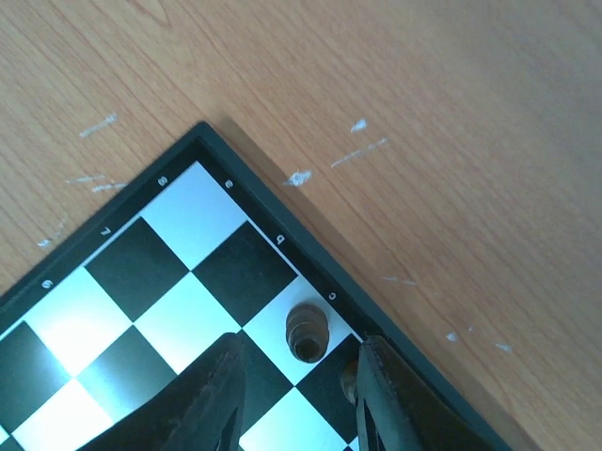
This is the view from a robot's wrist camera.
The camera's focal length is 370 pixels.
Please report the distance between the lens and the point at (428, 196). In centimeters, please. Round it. 17 centimeters.
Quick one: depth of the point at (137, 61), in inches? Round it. 7 inches.
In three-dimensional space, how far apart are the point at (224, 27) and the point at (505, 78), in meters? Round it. 0.14 meters.
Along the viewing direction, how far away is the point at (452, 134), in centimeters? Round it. 17 centimeters.
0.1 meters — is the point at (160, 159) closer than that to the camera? Nope.
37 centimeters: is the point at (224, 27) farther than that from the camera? Nope.
